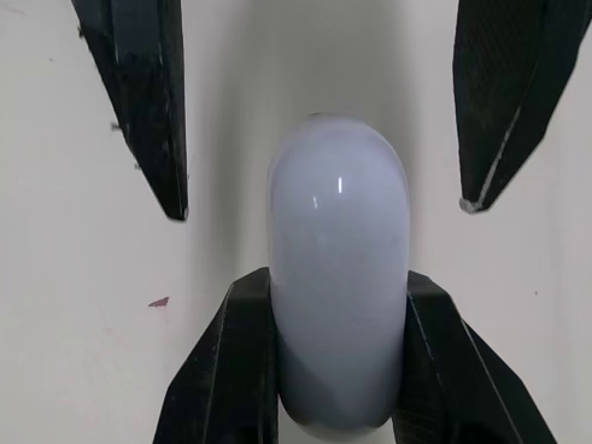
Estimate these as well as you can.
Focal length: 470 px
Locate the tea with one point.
I don't see any tea in this image.
